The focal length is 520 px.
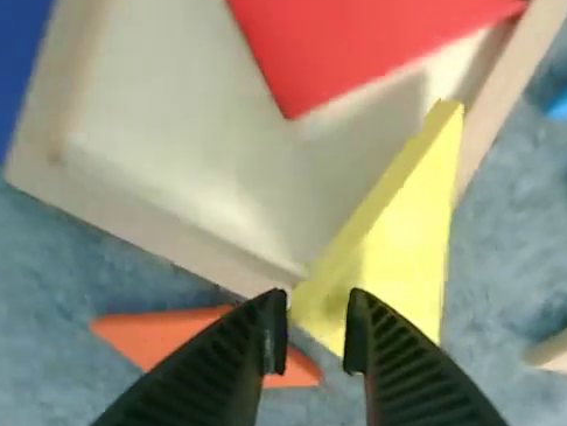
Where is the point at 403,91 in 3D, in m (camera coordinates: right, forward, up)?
(0.032, 0.140, 0.033)

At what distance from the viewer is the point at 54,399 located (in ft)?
0.64

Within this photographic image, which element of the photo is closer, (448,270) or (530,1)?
(530,1)

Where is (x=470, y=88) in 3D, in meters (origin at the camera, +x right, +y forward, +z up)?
(0.050, 0.138, 0.034)

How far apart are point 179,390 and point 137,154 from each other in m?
0.09

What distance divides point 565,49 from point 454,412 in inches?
4.07

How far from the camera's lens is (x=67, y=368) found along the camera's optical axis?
19.0 centimetres

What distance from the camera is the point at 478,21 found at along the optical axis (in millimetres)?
131

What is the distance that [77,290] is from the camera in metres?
0.18

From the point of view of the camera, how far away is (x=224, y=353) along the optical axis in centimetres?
10.2

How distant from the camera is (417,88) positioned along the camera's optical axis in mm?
139

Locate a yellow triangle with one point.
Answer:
(405,229)

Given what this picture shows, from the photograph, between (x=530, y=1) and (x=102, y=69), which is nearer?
(x=530, y=1)

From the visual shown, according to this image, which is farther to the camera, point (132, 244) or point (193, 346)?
point (132, 244)

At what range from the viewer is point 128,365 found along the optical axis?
18.6 centimetres

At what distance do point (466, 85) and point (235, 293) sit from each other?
0.10 m

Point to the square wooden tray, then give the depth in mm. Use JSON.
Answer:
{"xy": [170, 126], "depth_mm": 157}

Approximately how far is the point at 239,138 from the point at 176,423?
0.290 feet

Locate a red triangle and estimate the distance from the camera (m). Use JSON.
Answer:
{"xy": [333, 8], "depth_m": 0.135}

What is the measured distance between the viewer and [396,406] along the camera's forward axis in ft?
0.29
